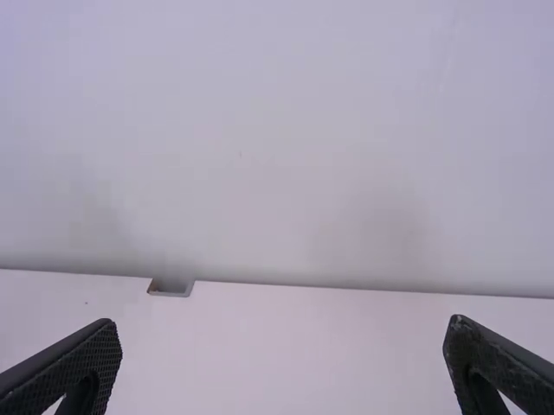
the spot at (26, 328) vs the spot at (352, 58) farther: The spot at (26, 328)
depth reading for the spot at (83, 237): 0.51 meters
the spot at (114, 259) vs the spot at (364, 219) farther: The spot at (114, 259)
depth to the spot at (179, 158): 0.42 meters
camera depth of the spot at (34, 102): 0.40 meters
